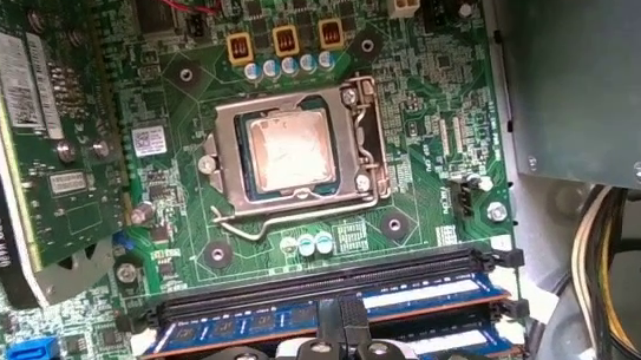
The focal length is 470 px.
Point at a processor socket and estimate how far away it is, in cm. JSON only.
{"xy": [299, 151], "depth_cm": 18.8}
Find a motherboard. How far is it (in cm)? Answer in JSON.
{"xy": [242, 77], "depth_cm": 19.0}
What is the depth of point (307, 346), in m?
0.12
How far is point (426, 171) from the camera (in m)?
0.19
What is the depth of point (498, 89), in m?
0.20
